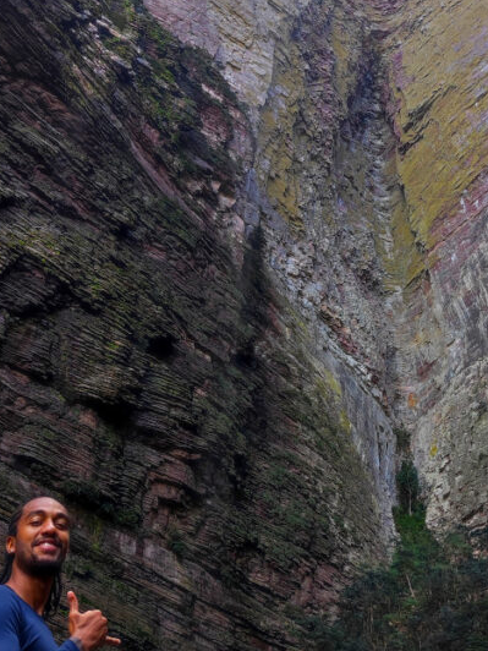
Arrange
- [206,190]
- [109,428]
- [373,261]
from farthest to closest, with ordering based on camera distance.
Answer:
1. [373,261]
2. [206,190]
3. [109,428]

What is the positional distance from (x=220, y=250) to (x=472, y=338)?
7.38 metres

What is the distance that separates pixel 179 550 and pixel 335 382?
267 inches

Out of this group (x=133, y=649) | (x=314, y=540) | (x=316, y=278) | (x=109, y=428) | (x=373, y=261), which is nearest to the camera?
(x=133, y=649)

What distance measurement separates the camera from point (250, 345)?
11685mm

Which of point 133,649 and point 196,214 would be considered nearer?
point 133,649

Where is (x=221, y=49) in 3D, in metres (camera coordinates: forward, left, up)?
(18.70, 0.60, 7.63)

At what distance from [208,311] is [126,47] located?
5777 millimetres

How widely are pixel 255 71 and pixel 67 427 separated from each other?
45.5 ft

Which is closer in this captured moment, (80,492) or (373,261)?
(80,492)

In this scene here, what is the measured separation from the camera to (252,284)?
42.6ft

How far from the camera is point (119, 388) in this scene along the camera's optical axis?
27.8ft

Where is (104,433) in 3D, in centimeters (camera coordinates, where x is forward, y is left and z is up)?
(821, 160, -122)

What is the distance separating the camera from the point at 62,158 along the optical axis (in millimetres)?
9509

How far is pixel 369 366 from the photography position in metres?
16.9

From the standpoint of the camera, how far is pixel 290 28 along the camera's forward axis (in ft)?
71.3

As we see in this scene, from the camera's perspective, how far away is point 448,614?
30.5 ft

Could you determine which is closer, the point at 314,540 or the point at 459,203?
the point at 314,540

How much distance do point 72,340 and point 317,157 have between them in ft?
43.1

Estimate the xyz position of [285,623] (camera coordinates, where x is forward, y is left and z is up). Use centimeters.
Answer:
(917, -54, -374)

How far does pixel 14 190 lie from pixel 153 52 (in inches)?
290

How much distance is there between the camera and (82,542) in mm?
7346

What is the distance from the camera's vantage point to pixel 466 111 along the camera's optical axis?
20140 mm
